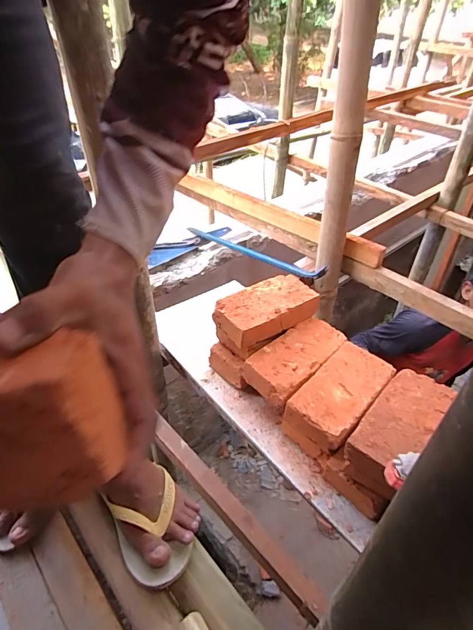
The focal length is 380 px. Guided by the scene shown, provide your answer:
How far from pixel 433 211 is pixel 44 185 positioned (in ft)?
5.679

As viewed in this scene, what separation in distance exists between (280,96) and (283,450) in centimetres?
199.2

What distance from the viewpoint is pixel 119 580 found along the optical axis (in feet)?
1.788

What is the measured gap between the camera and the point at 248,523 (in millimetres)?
700

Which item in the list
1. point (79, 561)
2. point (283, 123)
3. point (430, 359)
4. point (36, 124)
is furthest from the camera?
point (283, 123)

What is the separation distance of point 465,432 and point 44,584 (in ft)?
2.125

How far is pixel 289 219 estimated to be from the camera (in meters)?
1.276

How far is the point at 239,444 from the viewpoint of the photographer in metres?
2.429

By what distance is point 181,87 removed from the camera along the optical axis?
11.39 inches

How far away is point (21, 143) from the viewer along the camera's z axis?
0.380m

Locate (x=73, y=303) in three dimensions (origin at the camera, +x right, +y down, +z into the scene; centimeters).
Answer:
(-9.0, -0.6, 21.2)

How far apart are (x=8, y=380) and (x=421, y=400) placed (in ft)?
1.934

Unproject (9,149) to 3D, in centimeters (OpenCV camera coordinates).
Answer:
(-22.5, -16.4, 37.8)

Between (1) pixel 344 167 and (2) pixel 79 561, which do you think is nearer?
(2) pixel 79 561

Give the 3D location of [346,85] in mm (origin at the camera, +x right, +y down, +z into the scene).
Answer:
(257, -536, 891)

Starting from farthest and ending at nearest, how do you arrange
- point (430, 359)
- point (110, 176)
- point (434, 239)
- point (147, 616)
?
point (434, 239) > point (430, 359) > point (147, 616) > point (110, 176)

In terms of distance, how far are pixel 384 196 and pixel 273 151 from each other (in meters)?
0.753

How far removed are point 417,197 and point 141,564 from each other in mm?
1756

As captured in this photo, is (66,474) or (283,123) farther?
(283,123)

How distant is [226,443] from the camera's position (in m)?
2.411

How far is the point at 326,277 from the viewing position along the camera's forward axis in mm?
1194

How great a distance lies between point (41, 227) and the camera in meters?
0.405

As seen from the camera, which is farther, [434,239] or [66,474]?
[434,239]
